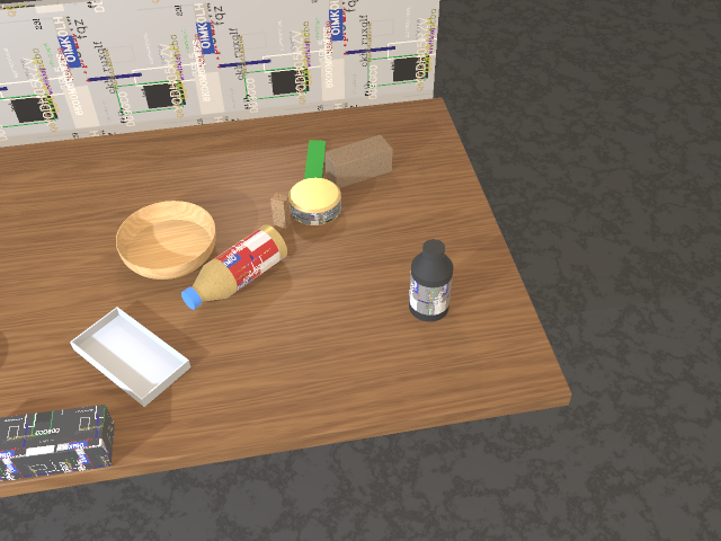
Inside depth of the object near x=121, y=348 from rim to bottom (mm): 15
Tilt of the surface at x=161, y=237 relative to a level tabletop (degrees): 0
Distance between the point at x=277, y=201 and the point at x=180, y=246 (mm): 167
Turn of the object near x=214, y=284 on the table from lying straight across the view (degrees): 46
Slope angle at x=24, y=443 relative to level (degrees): 0
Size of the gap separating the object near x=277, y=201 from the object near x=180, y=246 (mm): 92
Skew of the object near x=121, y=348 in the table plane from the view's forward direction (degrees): 50
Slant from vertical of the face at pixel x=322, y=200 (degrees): 90
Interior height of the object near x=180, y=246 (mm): 31
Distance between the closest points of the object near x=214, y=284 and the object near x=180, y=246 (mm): 22
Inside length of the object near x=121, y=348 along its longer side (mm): 147
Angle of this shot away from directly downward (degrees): 43
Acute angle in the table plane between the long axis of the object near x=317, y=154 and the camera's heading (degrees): 2
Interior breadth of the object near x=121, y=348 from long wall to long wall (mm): 78
